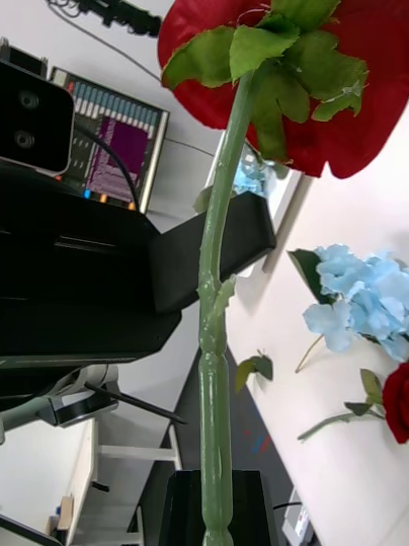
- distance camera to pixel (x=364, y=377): 0.52 meters
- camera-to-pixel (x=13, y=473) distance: 3.19 meters
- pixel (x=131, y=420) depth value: 3.29 meters
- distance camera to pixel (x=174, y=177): 2.46 meters
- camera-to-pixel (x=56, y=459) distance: 3.25 meters
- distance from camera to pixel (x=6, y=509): 3.31 meters
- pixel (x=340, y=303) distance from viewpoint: 0.45 meters
